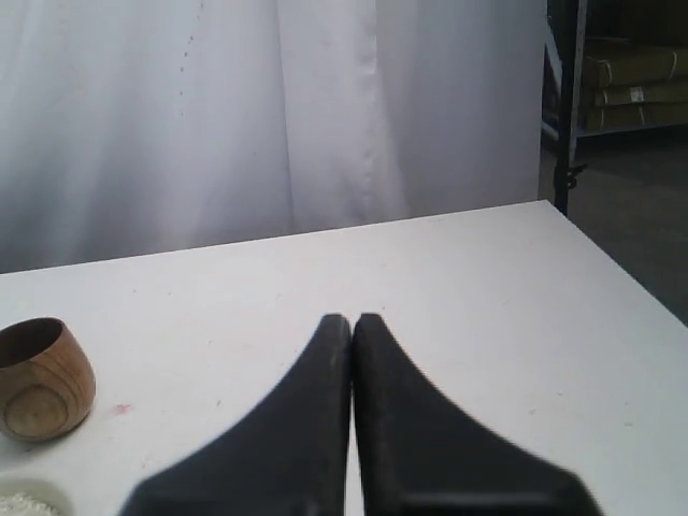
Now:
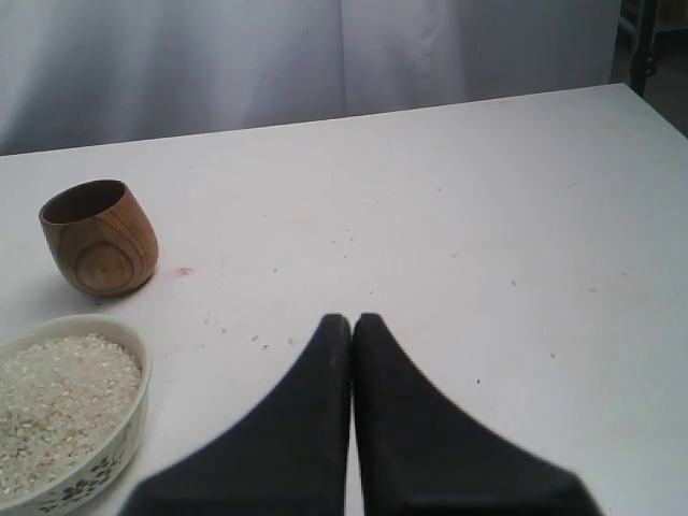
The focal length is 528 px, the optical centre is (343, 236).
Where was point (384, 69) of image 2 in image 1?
[329, 187]
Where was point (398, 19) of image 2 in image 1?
[340, 144]
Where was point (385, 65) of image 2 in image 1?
[330, 184]
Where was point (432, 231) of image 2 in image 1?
hidden
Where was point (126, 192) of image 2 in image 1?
[63, 331]
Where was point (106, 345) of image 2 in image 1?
[34, 506]
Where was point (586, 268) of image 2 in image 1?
[528, 386]
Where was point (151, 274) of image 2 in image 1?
[86, 415]
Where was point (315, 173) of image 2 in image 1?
[263, 294]
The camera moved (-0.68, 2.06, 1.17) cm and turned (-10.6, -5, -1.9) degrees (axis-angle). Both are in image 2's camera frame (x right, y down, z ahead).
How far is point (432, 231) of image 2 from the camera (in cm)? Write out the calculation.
In image 1: hidden, so can't triangulate
Depth ≈ 45.7 cm
